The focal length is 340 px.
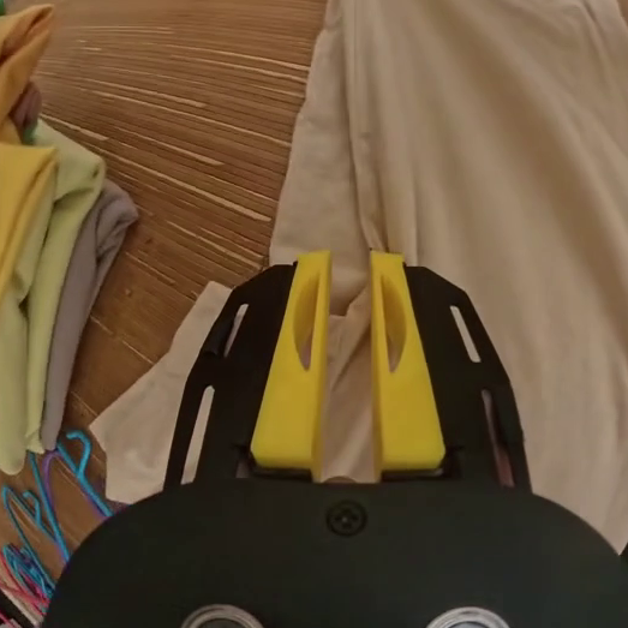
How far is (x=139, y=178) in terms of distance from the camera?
23.7 cm

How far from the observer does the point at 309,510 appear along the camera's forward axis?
0.177 ft

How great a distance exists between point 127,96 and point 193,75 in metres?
0.074

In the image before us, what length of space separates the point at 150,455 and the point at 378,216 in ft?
0.714

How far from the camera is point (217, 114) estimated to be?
0.223 m

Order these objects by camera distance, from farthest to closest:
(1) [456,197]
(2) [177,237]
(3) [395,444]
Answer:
(2) [177,237]
(1) [456,197]
(3) [395,444]

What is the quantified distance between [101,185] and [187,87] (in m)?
0.113

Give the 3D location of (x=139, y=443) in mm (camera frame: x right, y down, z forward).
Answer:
(-121, 93, 216)

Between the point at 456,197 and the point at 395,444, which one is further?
the point at 456,197

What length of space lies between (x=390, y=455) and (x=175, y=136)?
26.4 cm

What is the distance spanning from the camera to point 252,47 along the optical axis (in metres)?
0.220

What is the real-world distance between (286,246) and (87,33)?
41.4 cm

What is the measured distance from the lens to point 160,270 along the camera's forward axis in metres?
0.229

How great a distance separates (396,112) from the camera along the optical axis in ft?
0.624

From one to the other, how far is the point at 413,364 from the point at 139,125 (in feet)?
0.954

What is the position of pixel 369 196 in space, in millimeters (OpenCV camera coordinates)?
(33, -71, 194)

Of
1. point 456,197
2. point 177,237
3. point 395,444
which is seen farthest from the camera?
point 177,237

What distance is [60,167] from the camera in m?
0.166

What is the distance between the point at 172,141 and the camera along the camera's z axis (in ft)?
0.759

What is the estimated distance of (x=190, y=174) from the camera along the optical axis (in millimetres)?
225

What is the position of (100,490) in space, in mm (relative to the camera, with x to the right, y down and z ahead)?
(-182, 155, 241)

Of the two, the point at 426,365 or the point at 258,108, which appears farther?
the point at 258,108
